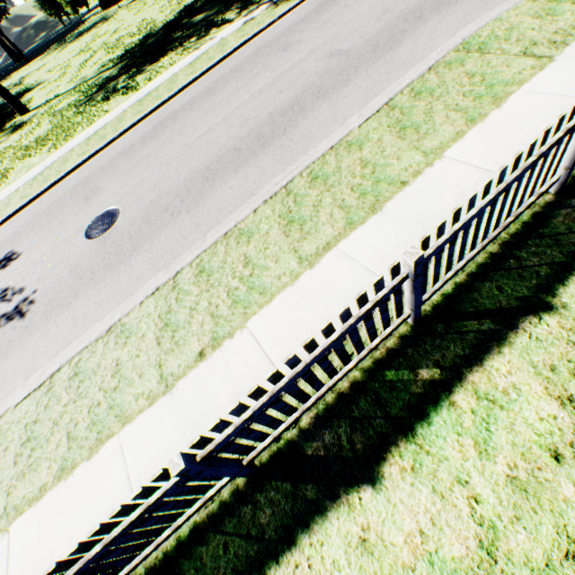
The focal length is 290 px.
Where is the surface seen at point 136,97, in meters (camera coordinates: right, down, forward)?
(-6.71, -8.42, 12.73)

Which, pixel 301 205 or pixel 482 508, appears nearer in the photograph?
pixel 482 508

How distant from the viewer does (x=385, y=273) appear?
3.77m

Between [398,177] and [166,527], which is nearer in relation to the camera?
[166,527]

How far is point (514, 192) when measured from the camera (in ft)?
9.87

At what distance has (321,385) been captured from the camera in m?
3.04

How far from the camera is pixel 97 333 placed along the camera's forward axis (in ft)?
17.0

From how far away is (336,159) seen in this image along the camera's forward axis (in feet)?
17.7

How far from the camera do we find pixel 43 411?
4.63m

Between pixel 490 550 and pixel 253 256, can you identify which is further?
pixel 253 256

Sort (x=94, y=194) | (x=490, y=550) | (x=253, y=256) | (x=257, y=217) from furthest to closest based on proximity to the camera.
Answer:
(x=94, y=194)
(x=257, y=217)
(x=253, y=256)
(x=490, y=550)

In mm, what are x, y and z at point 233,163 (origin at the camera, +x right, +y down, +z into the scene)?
(-1301, -2979, 6883)

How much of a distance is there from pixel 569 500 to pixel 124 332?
5.75 metres

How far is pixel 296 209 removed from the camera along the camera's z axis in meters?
5.03

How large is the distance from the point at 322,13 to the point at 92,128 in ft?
34.3

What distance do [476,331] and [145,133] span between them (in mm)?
11633

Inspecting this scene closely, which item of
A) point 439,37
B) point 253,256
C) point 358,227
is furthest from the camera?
point 439,37

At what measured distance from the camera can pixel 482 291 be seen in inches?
130

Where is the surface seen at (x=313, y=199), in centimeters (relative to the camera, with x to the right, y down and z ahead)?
(45, -155, 503)

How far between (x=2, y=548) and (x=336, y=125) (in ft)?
28.3

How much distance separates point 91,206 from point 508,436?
411 inches

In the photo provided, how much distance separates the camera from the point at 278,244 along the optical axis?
473 cm

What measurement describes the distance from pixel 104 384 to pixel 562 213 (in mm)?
6687
